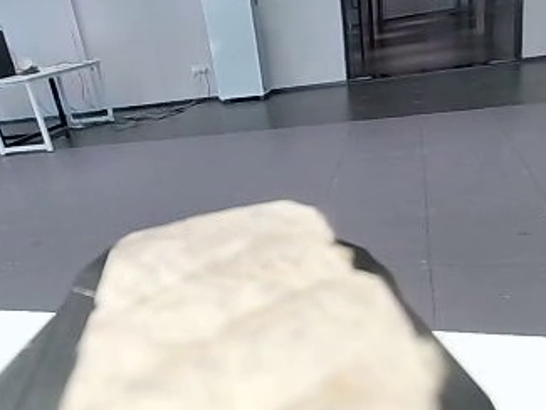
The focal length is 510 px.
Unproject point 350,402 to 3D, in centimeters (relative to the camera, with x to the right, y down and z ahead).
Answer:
(0.8, 2.1, 5.6)

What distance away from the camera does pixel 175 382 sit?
6.1 centimetres

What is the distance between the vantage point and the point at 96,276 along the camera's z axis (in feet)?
0.25

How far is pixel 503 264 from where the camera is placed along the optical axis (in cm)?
172.0

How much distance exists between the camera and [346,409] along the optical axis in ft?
0.18

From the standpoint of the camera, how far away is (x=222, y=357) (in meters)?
0.07

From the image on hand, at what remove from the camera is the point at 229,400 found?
6.1cm

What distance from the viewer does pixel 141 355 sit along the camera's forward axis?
0.06 metres

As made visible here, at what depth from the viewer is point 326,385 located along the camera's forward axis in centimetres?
5.8

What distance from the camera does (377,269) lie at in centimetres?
7.6
